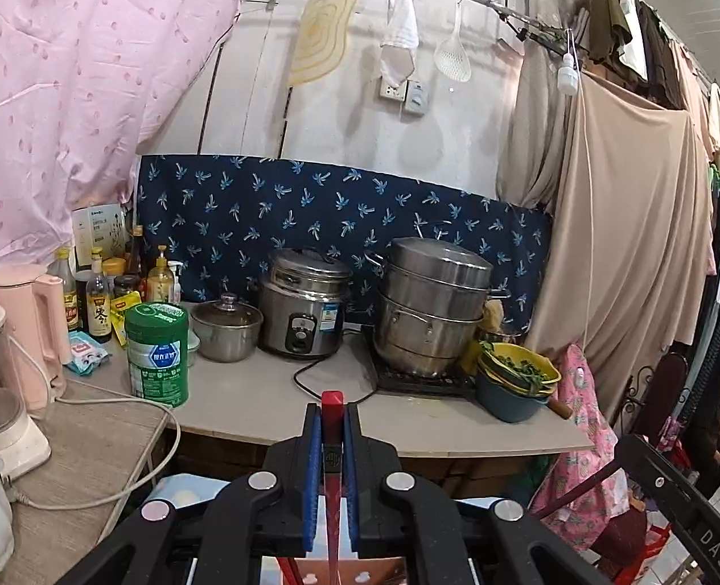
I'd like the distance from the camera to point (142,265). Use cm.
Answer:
That's 89.6 cm.
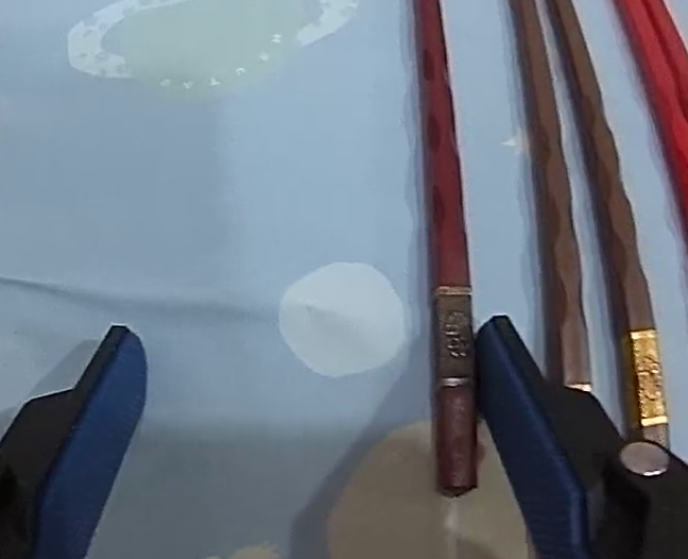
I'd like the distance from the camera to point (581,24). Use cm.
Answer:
That's 15.7 cm.
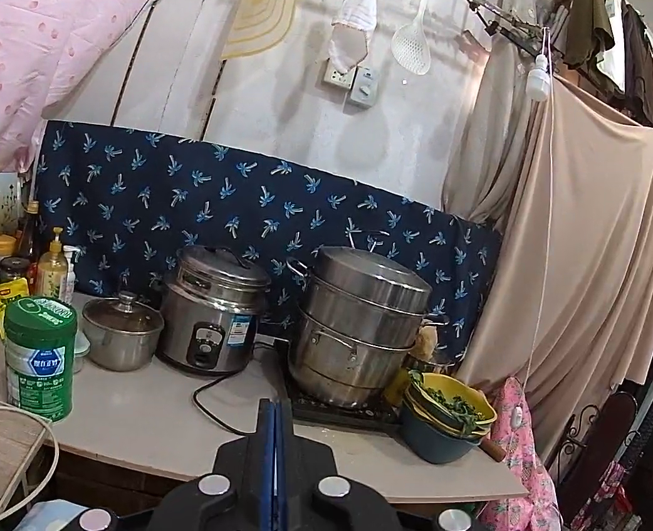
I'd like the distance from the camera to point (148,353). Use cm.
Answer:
That's 76.6 cm.
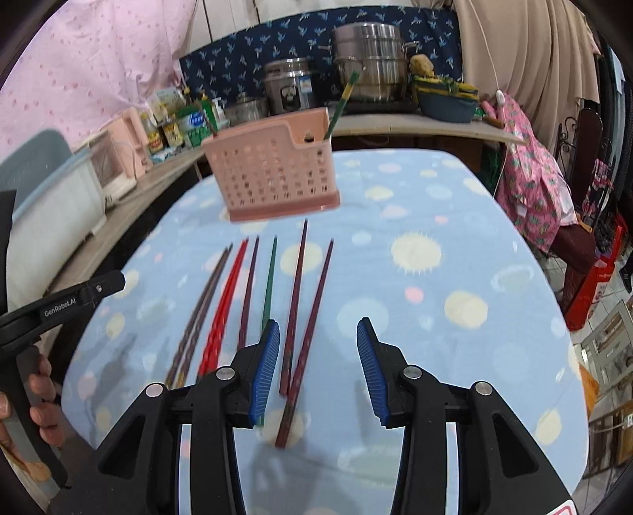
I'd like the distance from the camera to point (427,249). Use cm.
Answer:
That's 27.1 cm.
